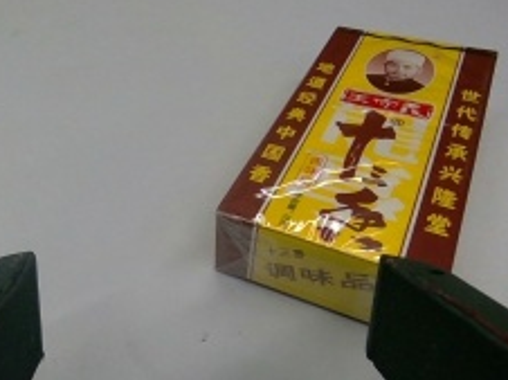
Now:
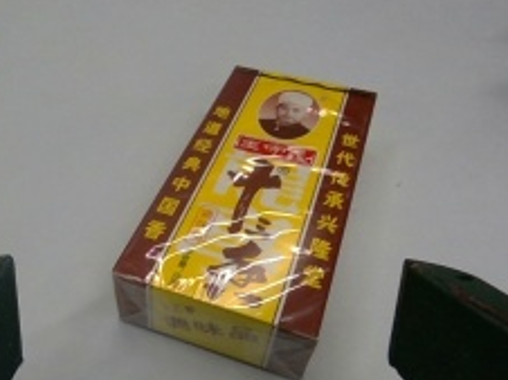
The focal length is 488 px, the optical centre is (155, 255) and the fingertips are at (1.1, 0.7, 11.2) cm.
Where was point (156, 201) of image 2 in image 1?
[260, 147]
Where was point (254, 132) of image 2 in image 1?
[362, 87]
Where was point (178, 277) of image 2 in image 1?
[288, 219]
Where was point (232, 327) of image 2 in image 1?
[345, 273]
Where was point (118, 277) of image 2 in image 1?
[222, 217]
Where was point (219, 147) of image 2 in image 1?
[324, 99]
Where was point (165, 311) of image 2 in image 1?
[269, 257]
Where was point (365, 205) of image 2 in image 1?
[489, 163]
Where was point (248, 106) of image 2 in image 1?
[354, 63]
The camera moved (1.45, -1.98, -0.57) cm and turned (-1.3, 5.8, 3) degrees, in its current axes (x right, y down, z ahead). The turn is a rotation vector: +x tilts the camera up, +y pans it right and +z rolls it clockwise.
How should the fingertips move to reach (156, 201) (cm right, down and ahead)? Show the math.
Same point in image 1: (260, 147)
Lens distortion: small
Corrected for the turn = (260, 147) rotated by (1.3, -5.8, -3) degrees = (204, 133)
Parallax in y = 133 - 201 = -68 px
Pixels from centre = 133 - 255 = -122 px
Depth = (focal length × move down - pixels from centre × move ahead) / parallax = (488 × (-1.98) - (-122) × (-0.57)) / (-68) = (-966.24 - 69.54) / (-68) = -1035.78 / (-68) = 15.2 cm
Right of the camera = (x - centre x) × depth / focal length = (156 - 155) × 15.2 / 488 = 0.0 cm
Down from the camera = (y - centre y) × depth / focal length = (201 - 255) × 15.2 / 488 = -1.7 cm
Offset = (right, down, depth) - fingertips = (0.0, -1.7, 15.2) - (1.1, 0.7, 11.2) = (-1.1, -2.4, 4.0) cm
Is that point where the fingertips would close? no
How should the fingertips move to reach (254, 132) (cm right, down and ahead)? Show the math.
Same point in image 1: (362, 87)
Lens distortion: small
Corrected for the turn = (362, 87) rotated by (1.3, -5.8, -3) degrees = (298, 72)
Parallax in y = 72 - 132 = -60 px
Pixels from centre = 72 - 255 = -183 px
Depth = (focal length × move down - pixels from centre × move ahead) / parallax = (488 × (-1.98) - (-183) × (-0.57)) / (-60) = (-966.24 - 104.31) / (-60) = -1070.55 / (-60) = 17.8 cm
Right of the camera = (x - centre x) × depth / focal length = (254 - 155) × 17.8 / 488 = 3.6 cm
Down from the camera = (y - centre y) × depth / focal length = (132 - 255) × 17.8 / 488 = -4.5 cm
Offset = (right, down, depth) - fingertips = (3.6, -4.5, 17.8) - (1.1, 0.7, 11.2) = (2.5, -5.2, 6.6) cm
Is that point where the fingertips would close? no
